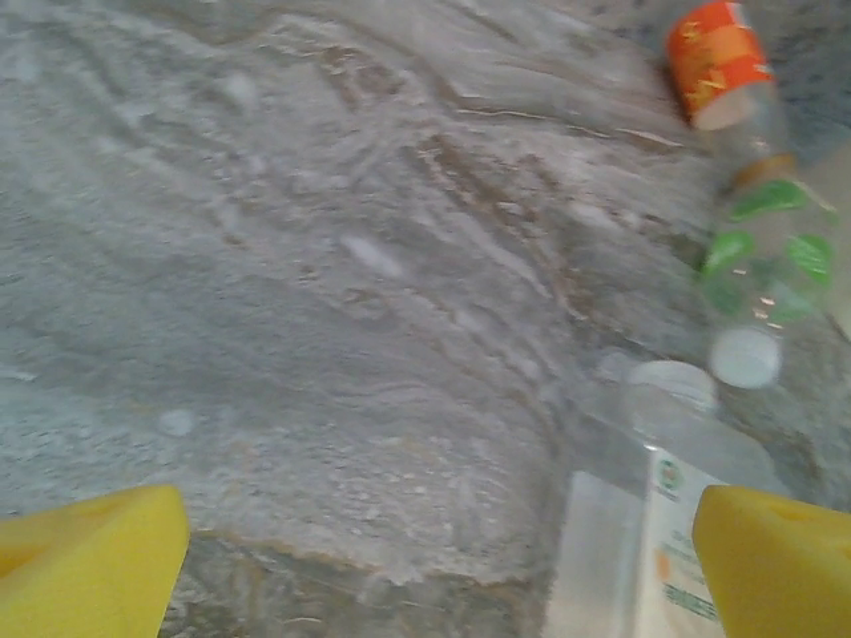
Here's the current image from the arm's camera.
Relative to the white cap at 746,358, is a leftward gripper move in the camera view a move away from or toward it?
away from
Is the statement 'the white cap at 746,358 is to the right of the gripper, as the camera sees it' false or true?
true
